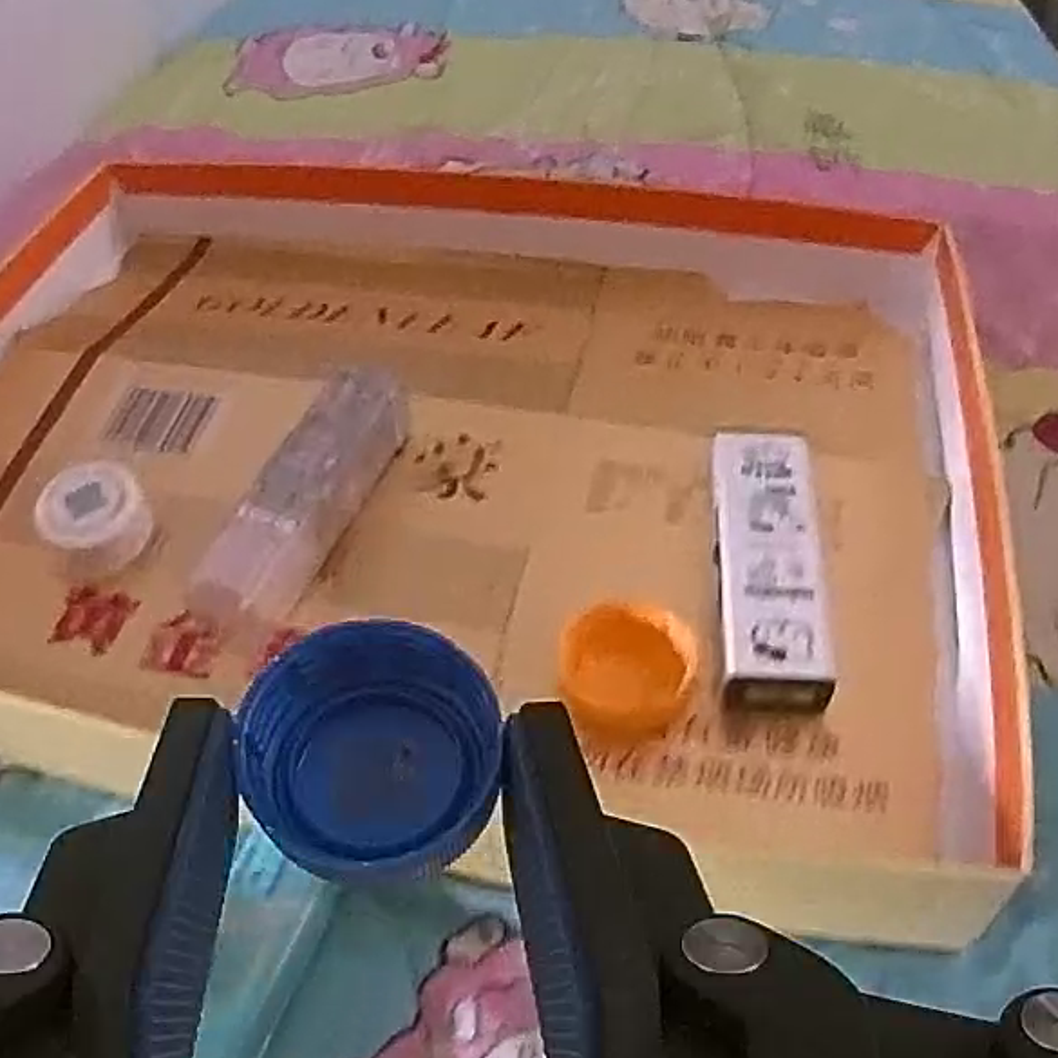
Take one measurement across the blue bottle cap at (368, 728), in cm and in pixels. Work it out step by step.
Physical size ≈ 2.9 cm
Opposite edges: (368, 619), (368, 881)
Size in the image = 881 - 619 = 262 px
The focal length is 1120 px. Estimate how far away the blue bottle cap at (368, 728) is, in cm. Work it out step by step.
Distance = focal length × physical size / size in the image = 1120 × 2.9 / 262 = 12.4 cm
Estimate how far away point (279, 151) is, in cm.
46.6
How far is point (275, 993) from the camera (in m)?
0.187
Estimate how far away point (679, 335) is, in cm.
33.3
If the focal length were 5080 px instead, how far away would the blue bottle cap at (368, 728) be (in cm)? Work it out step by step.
Distance = focal length × physical size / size in the image = 5080 × 2.9 / 262 = 56.2 cm
